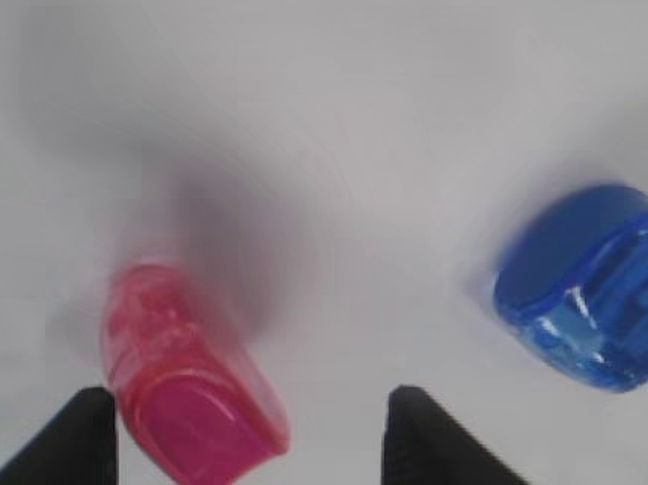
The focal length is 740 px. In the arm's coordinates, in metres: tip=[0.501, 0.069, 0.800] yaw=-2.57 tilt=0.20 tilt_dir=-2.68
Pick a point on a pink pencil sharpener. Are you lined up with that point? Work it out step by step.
Pink pencil sharpener: at (186, 404)
Where the gripper would land: (254, 441)
Gap right in the image: about -0.011 m
Gap up in the image: about 0.011 m
Image right, in the arm's axes = (cos(yaw), sin(yaw)) = (cos(-2.57), sin(-2.57)) = (-0.841, -0.541)
Image up, in the arm's axes = (-sin(yaw), cos(yaw)) = (0.541, -0.841)
Move = gap right * image right + gap up * image up = -0.011 * (-0.841, -0.541) + 0.011 * (0.541, -0.841) = (0.015, -0.003) m
Target = tip + move = (0.501, 0.069) + (0.015, -0.003) = (0.516, 0.066) m
Length of the move = sqrt(0.015^2 + (-0.003)^2) = 0.015 m
Lined up (within 0.02 m)? 0.015 < 0.02, so yes
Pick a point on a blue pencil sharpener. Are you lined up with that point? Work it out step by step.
Blue pencil sharpener: at (609, 288)
Where the gripper would land: (254, 441)
Gap right in the image: about 0.075 m
Gap up in the image: about 0.013 m
Image right, in the arm's axes = (cos(yaw), sin(yaw)) = (cos(-2.57), sin(-2.57)) = (-0.841, -0.541)
Image up, in the arm's axes = (-sin(yaw), cos(yaw)) = (0.541, -0.841)
Move = gap right * image right + gap up * image up = 0.075 * (-0.841, -0.541) + 0.013 * (0.541, -0.841) = (-0.056, -0.052) m
Target = tip + move = (0.501, 0.069) + (-0.056, -0.052) = (0.445, 0.017) m
Length of the move = sqrt((-0.056)^2 + (-0.052)^2) = 0.076 m
Lined up (within 0.02 m)? 0.076 >= 0.02, so no
